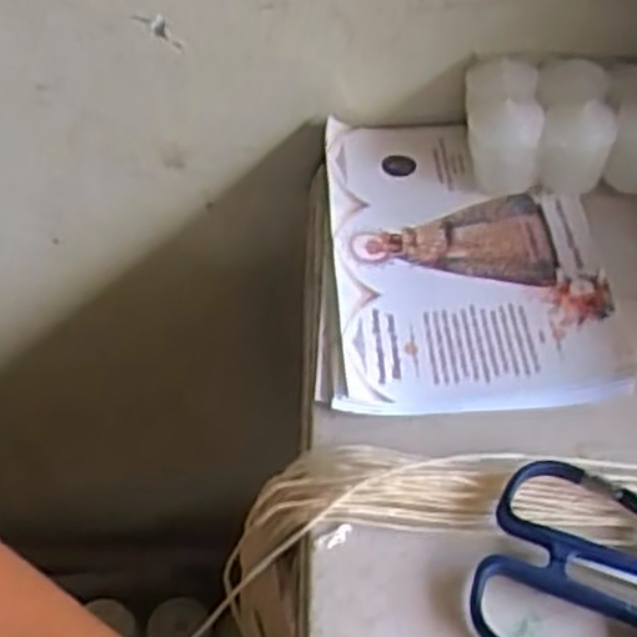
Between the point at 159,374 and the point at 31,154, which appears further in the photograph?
the point at 159,374

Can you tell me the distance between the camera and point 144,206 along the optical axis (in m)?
0.648

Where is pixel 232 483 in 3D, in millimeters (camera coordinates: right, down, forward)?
(-79, 153, 860)

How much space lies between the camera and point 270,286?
28.26 inches

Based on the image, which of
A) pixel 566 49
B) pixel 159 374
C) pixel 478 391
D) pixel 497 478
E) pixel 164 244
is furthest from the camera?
pixel 159 374

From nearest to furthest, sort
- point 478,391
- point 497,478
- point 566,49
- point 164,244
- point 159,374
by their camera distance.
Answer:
1. point 497,478
2. point 478,391
3. point 566,49
4. point 164,244
5. point 159,374

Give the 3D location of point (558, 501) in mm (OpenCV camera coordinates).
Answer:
(101, 77, 398)

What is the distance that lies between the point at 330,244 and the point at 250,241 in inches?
6.48

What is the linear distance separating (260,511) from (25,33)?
0.322 metres

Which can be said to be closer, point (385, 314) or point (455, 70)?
point (385, 314)

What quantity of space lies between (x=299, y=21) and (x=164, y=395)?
36.0cm

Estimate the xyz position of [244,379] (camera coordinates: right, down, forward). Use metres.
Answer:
(-0.063, 0.051, 0.794)

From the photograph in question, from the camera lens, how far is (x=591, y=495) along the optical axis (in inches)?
15.63

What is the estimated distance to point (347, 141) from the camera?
0.589 m

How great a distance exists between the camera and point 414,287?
496mm

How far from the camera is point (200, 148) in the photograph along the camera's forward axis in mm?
610

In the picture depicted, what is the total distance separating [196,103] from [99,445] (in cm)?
36.5

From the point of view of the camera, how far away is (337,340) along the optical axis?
1.541ft

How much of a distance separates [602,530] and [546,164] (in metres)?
0.221

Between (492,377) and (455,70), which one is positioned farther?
(455,70)

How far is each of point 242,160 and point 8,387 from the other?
0.317 meters

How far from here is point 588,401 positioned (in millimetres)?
434

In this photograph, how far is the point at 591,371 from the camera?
17.44 inches
